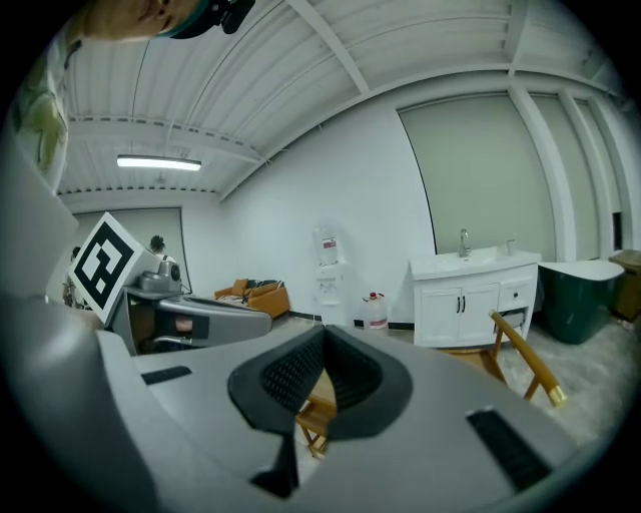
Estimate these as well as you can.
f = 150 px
<question>what is distance of the point at (446, 292) to the camera
[meters] Return JSON.</question>
<answer>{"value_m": 0.85}</answer>
<question>Is the point at (313, 180) nearer the camera than the point at (393, 165), or is it the reverse? Return JSON.</question>
<answer>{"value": "point at (393, 165)"}</answer>
<question>What is the depth value of the point at (310, 263)? [meters] Return JSON.</question>
<answer>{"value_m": 2.02}</answer>
<question>how far the point at (310, 263) from the point at (393, 165)
[meters] Return JSON.</question>
<answer>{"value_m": 1.52}</answer>
<question>Identify the one closer to the camera: the point at (227, 188) or the point at (350, 293). Return JSON.</question>
<answer>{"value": "point at (350, 293)"}</answer>
<question>Any idea how far the point at (350, 293) is from the point at (446, 292)? [meters] Return JSON.</question>
<answer>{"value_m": 1.04}</answer>
<question>Compute the depth of the point at (361, 206) in camera coordinates. [meters] Return JSON.</question>
<answer>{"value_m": 1.58}</answer>
